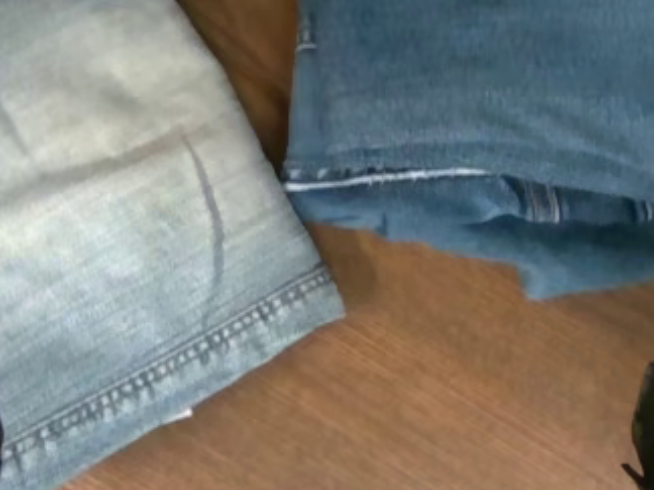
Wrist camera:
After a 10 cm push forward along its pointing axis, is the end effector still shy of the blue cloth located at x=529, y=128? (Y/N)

Y

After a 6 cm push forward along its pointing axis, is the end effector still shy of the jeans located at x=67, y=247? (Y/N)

Y

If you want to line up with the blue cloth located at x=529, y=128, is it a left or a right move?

right

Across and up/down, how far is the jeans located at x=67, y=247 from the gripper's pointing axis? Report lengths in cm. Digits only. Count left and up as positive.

[9.6, -6.2]

